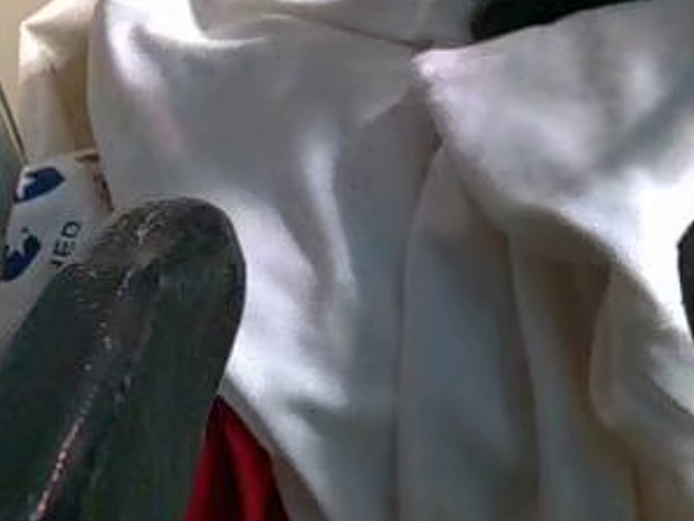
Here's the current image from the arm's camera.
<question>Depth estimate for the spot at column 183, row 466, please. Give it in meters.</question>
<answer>I'd say 0.089 meters.</answer>
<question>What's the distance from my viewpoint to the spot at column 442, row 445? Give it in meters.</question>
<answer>It's roughly 0.244 meters from the lens.</answer>
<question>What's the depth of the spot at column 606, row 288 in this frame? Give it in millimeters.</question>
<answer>Maybe 211 millimeters.</answer>
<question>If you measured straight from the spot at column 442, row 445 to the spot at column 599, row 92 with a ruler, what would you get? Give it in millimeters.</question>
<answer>About 96 millimeters apart.</answer>
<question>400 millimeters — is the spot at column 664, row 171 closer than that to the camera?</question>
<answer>Yes.</answer>
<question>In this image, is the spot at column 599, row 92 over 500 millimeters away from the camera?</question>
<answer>No.</answer>
